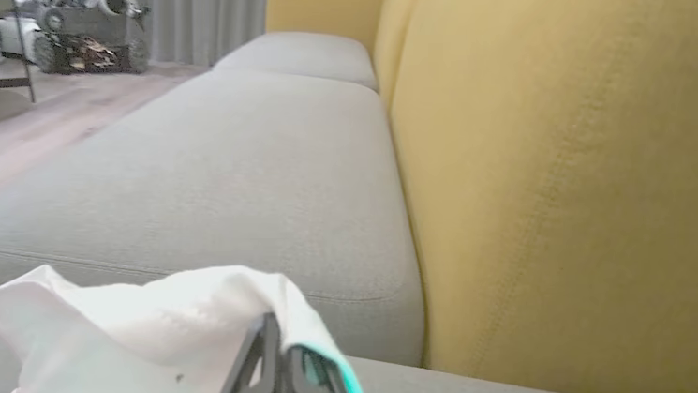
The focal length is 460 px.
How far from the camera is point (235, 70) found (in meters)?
1.375

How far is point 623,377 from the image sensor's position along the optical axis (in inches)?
16.05

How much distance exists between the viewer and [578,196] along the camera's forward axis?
36.7cm

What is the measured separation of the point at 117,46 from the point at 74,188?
2.841m

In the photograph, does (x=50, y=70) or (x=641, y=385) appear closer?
(x=641, y=385)

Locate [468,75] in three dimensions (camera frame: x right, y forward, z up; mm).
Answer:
(136, 601, 136)

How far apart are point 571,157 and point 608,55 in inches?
2.65

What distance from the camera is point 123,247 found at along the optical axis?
0.466 metres

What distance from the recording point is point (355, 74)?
1667 mm

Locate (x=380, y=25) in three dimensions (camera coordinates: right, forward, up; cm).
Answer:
(12.9, 230.4, 75.1)

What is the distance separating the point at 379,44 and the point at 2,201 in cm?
167.4

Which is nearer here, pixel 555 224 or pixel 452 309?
pixel 555 224

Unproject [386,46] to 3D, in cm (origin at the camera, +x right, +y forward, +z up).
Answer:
(11.5, 170.7, 49.1)

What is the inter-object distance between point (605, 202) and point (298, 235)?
11.35 inches

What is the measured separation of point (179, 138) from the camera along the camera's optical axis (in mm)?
741

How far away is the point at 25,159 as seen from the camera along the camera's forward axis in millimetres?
1517

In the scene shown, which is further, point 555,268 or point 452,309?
point 452,309

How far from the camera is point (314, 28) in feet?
8.716

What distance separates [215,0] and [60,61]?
1145 millimetres

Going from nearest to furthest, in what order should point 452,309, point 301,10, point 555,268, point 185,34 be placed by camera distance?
point 555,268, point 452,309, point 301,10, point 185,34

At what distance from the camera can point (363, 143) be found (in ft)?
2.912

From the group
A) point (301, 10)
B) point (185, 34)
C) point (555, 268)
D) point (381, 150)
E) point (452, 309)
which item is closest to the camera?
point (555, 268)

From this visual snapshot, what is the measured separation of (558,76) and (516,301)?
177 millimetres
